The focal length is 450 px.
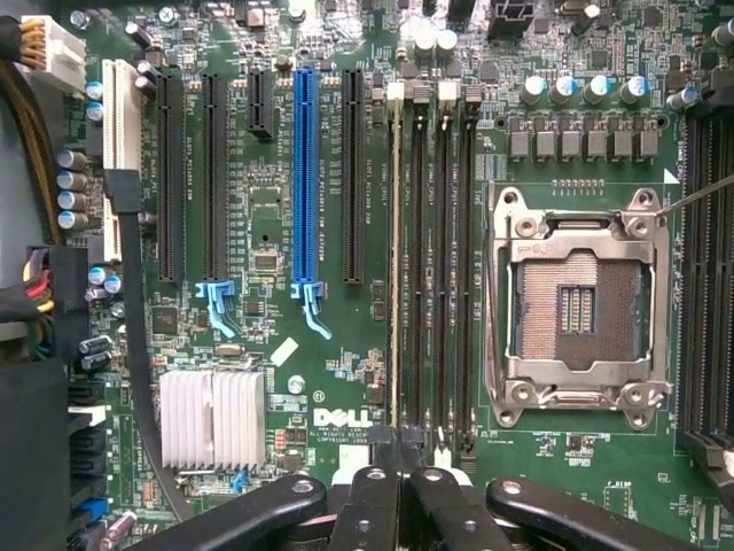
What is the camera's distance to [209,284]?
0.189 meters

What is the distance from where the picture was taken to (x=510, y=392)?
191 mm

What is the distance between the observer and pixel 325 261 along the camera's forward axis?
7.86 inches

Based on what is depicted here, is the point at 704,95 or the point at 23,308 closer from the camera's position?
the point at 23,308

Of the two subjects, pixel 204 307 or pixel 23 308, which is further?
pixel 204 307

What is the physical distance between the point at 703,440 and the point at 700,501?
33 mm

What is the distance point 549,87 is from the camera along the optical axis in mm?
191

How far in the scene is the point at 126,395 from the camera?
0.210 m

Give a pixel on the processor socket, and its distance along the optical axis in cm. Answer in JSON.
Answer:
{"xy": [580, 303], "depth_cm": 19.1}

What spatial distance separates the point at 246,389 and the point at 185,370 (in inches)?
1.39

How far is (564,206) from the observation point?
0.192 meters

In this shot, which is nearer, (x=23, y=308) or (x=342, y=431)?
(x=23, y=308)

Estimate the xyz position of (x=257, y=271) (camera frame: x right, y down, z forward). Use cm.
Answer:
(-4.9, -0.4, 20.2)

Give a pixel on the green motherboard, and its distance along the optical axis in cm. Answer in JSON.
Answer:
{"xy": [264, 333], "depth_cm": 20.3}

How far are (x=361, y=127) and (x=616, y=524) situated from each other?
0.159 m

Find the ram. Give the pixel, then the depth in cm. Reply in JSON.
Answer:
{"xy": [396, 264], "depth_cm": 19.6}

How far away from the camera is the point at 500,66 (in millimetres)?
192

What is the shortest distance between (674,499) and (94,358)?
26.2cm

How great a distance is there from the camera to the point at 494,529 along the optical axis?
0.083 metres

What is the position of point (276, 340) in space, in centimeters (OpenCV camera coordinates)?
(-4.0, 2.6, 20.3)

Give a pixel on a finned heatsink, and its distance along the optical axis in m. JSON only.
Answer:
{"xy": [212, 419], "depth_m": 0.199}
